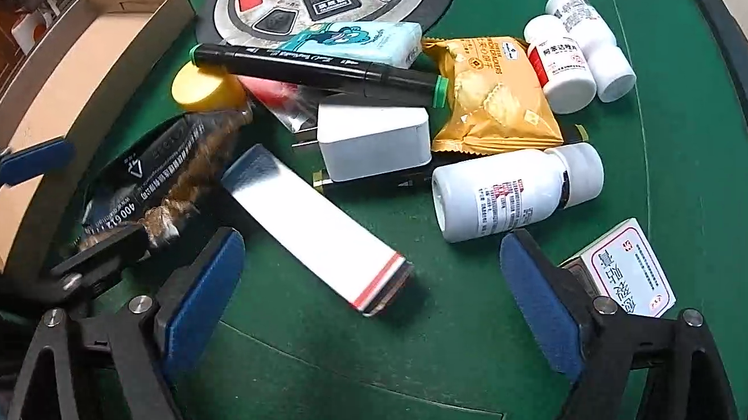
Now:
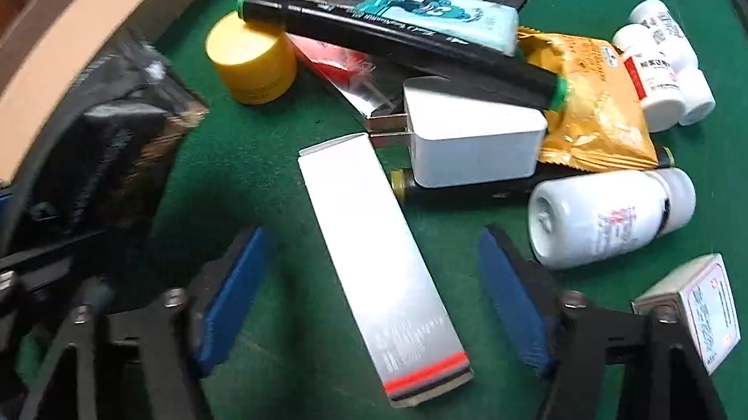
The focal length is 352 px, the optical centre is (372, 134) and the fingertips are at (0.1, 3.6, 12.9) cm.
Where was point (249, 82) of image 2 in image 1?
[204, 116]
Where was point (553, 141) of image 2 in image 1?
[445, 133]
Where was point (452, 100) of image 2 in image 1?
[356, 110]
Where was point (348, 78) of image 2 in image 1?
[281, 103]
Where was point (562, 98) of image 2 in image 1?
[444, 95]
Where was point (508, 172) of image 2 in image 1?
[403, 163]
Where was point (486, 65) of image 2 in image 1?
[375, 77]
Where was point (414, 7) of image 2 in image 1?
[327, 38]
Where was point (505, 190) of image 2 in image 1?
[408, 179]
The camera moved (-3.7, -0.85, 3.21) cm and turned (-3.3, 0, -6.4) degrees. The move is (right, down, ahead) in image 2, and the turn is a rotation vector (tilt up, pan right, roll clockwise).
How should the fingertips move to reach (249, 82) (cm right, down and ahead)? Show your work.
Match in image 1: (204, 116)
Lens distortion: too large to triangulate
Depth by eye ~ 15.0 cm
Right of the camera ~ -5.6 cm
Down from the camera ~ -2.4 cm
Offset = (right, down, depth) - fingertips = (-5.6, -2.4, 15.0) - (0.1, 3.6, 12.9) = (-5.7, -6.0, 2.1) cm
Between the fingers? no
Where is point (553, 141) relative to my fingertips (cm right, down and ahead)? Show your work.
Match in image 1: (445, 133)
Lens distortion: too large to triangulate
Depth by eye ~ 12.5 cm
Right of the camera ~ 7.1 cm
Down from the camera ~ 0.3 cm
Offset = (right, down, depth) - fingertips = (7.1, 0.3, 12.5) - (0.1, 3.6, 12.9) = (7.0, -3.3, -0.4) cm
Between the fingers? no
